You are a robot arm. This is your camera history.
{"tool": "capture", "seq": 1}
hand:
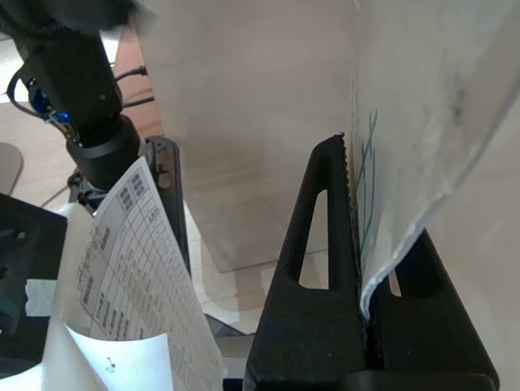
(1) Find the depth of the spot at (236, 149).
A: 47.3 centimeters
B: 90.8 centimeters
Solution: B
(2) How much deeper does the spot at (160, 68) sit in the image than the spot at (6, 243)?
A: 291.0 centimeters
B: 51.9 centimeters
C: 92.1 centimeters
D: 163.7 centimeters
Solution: B
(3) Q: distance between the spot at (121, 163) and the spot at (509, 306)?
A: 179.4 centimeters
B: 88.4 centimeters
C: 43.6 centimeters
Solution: C
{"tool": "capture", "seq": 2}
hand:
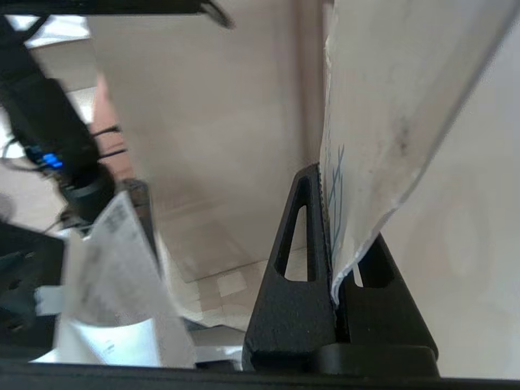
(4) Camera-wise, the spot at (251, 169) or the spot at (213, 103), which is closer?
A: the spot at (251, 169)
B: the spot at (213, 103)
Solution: B
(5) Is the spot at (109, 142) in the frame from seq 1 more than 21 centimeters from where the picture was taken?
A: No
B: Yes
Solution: B
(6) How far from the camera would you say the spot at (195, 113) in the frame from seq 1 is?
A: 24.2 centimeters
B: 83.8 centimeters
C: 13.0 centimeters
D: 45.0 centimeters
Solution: B
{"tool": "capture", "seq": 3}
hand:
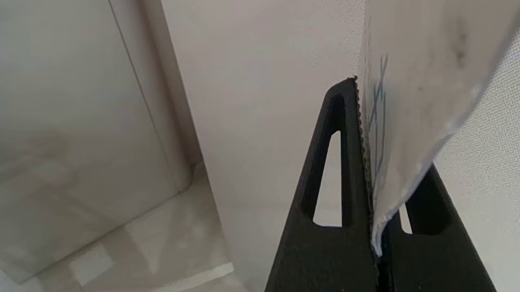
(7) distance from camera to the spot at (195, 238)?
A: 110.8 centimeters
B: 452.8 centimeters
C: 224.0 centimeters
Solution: A
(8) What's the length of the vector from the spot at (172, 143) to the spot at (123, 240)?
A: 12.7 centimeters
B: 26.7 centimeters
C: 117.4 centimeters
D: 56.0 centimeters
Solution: B
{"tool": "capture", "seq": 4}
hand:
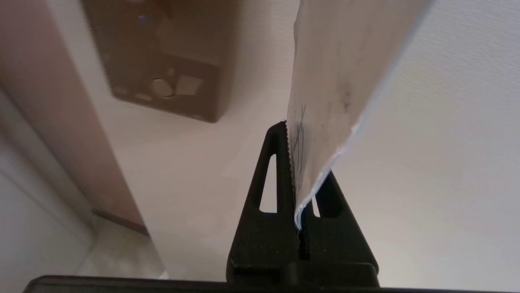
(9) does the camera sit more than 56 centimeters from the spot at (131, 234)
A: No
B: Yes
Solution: B
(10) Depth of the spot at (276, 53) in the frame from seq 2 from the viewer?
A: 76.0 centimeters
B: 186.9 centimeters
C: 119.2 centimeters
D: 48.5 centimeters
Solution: A
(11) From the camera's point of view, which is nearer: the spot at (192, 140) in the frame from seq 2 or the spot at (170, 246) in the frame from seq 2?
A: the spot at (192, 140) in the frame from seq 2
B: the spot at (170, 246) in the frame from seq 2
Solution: A
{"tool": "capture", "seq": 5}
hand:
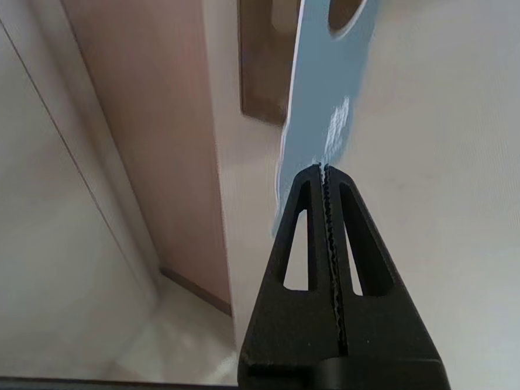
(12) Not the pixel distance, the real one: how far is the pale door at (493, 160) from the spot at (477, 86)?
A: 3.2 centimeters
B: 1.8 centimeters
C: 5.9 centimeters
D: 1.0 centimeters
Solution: C
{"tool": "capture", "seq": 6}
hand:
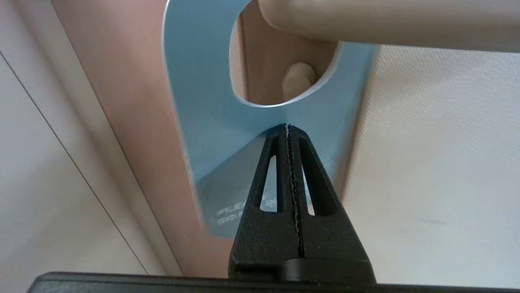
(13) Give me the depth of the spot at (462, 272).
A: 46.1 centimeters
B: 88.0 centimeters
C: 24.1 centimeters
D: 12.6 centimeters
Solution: C
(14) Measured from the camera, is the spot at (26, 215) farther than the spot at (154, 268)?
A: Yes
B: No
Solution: B
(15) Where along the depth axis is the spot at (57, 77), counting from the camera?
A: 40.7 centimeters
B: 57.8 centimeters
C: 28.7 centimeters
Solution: A
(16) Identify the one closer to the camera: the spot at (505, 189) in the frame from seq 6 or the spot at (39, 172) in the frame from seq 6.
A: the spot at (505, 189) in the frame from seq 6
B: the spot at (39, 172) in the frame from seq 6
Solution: A
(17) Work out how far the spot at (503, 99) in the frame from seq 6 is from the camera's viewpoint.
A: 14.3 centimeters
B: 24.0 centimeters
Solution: A
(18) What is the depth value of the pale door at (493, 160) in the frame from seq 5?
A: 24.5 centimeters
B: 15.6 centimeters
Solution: A
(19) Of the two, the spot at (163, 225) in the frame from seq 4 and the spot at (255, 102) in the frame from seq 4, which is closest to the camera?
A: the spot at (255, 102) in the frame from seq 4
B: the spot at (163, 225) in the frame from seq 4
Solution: A
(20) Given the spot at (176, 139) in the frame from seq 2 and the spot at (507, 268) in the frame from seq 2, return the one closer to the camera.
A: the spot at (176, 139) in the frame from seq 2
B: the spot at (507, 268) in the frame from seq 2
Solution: B
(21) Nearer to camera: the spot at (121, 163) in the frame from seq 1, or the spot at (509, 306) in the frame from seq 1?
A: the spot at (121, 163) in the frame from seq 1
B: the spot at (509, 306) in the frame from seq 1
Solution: B
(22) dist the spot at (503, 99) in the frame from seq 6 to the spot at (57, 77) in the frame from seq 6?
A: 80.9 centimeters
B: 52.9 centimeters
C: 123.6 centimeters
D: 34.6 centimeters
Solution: B
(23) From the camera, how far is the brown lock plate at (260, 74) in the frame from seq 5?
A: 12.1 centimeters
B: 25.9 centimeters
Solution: B
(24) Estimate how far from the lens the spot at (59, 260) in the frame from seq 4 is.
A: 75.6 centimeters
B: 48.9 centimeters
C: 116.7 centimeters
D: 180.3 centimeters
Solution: A
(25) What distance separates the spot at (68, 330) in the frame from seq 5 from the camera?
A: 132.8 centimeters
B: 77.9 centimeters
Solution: B
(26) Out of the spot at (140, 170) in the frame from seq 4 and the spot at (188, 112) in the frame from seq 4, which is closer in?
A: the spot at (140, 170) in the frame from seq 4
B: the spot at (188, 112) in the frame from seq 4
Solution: B
